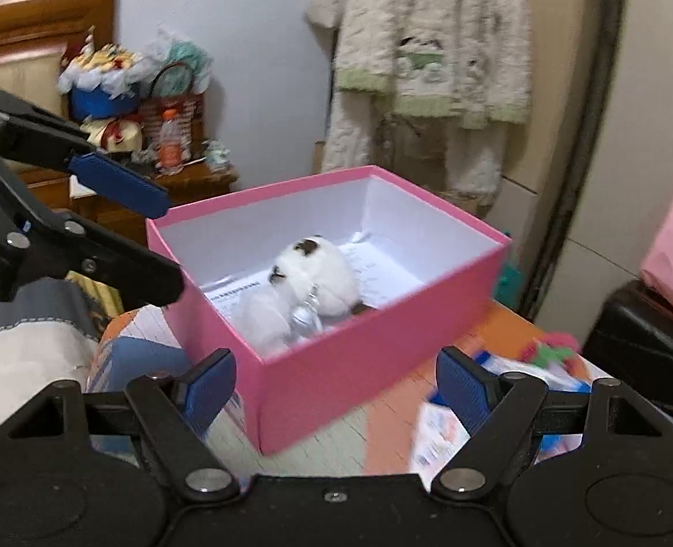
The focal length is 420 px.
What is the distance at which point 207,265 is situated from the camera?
1.398ft

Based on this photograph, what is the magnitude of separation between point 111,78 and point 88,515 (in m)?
1.169

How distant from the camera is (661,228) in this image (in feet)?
2.377

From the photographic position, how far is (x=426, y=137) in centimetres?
139.8

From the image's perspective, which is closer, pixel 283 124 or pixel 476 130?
pixel 476 130

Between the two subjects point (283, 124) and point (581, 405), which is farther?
point (283, 124)

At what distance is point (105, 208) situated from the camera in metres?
0.997

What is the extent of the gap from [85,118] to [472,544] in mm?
1271

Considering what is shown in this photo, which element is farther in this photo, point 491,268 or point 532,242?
point 532,242

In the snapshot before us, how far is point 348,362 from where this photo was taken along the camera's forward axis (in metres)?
0.299

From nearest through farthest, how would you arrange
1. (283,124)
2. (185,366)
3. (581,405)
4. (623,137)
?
(581,405) < (185,366) < (623,137) < (283,124)

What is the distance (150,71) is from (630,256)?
137.7 cm

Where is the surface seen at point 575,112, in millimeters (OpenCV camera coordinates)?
(701, -464, 1055)

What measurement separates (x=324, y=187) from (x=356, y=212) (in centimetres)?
7.3

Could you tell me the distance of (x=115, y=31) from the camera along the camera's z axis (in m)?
1.039

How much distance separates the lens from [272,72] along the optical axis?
1.390 metres

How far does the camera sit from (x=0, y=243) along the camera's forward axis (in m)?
0.089

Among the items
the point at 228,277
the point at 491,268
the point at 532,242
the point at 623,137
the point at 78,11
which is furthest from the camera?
the point at 532,242

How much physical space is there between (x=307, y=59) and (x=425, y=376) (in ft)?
4.465

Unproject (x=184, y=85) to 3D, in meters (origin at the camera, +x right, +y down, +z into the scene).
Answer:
(-0.459, -0.567, 1.158)

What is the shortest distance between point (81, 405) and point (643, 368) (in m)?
0.968

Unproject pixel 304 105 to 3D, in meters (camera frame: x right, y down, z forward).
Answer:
(-0.118, -0.623, 1.515)

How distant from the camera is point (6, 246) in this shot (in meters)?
0.091
